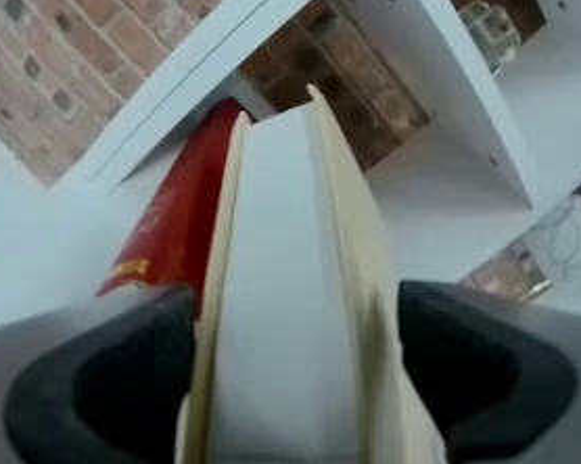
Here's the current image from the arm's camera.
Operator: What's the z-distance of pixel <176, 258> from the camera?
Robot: ~15.1 cm
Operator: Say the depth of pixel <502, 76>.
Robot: ~34.4 cm
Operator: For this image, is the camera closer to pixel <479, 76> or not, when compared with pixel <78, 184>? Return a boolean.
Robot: true
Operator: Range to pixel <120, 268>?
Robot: ~14.1 cm
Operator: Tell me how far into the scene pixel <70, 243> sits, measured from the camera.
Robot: ~17.0 cm
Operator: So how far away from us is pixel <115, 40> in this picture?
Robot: ~38.7 cm
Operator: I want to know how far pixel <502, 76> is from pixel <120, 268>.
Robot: ~47.6 cm
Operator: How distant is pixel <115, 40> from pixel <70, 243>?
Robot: ~39.2 cm
